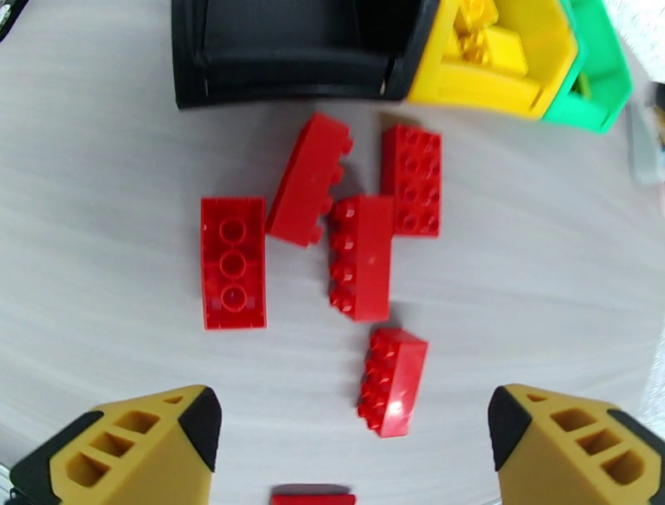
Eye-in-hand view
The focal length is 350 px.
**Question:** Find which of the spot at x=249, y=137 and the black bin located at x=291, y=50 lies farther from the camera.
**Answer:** the spot at x=249, y=137

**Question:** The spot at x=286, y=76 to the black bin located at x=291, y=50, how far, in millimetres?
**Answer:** 13 mm

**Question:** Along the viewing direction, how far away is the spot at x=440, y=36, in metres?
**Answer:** 0.147 m

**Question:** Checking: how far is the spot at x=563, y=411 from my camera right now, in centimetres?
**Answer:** 6.6 cm

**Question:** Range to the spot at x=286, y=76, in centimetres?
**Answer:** 14.9 cm

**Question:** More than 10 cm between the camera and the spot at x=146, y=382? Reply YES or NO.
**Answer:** YES

